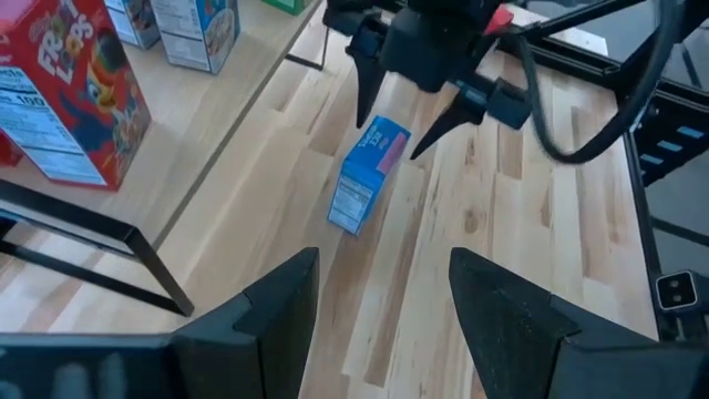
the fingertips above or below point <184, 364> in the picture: above
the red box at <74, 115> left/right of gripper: left
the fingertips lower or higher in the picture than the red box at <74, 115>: lower
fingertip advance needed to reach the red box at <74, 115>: 10.1 cm
